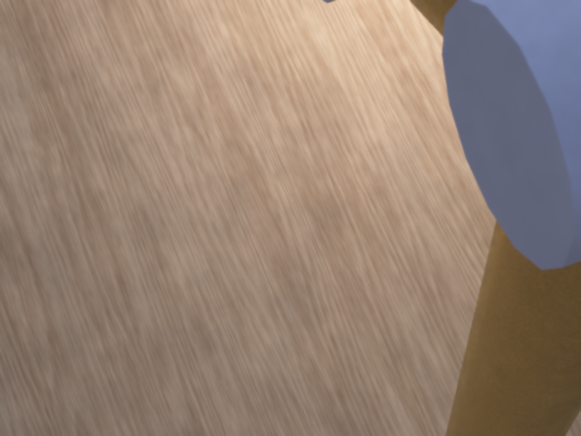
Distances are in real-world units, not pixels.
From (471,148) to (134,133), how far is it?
0.74 metres

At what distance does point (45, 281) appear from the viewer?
38.39 inches

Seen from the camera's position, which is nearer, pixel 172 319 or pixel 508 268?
pixel 508 268

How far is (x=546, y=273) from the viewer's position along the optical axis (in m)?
0.34

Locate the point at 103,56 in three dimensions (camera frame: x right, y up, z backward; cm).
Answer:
(-19.1, 16.5, -104.7)

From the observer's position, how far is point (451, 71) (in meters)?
0.31

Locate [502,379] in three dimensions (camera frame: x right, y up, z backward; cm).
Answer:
(9.2, -7.0, -44.4)

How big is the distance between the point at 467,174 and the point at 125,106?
348mm

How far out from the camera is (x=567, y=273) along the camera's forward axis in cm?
33.6

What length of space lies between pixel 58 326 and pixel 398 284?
0.32 meters

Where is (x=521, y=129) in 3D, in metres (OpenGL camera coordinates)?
(0.061, 0.023, -0.270)

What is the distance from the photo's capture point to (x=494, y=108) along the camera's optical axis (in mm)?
285

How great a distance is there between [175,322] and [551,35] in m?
0.74

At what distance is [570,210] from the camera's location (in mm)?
256

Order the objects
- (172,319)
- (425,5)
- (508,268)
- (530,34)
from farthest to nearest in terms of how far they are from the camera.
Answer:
(172,319), (508,268), (425,5), (530,34)

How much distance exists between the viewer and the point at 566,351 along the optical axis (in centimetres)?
39.3

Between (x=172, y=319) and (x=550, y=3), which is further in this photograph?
(x=172, y=319)

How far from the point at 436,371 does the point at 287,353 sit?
0.456 feet

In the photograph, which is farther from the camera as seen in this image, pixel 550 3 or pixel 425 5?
pixel 425 5

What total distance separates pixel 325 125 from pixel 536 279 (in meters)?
0.68

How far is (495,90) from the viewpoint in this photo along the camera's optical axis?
27.9cm

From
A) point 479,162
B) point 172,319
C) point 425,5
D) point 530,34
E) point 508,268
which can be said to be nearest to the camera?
point 530,34

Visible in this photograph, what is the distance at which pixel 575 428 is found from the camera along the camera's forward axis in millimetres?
933
